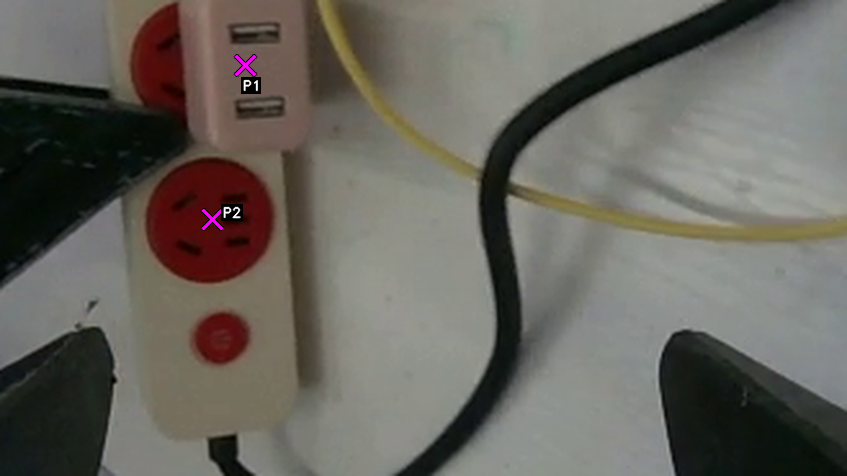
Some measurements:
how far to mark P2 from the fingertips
The separation between the fingertips and mark P2 measures 153 mm.
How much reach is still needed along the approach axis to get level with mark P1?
The along-axis distance from the fingertips to mark P1 works out to 107 mm.
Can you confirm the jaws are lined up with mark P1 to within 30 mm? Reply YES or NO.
NO
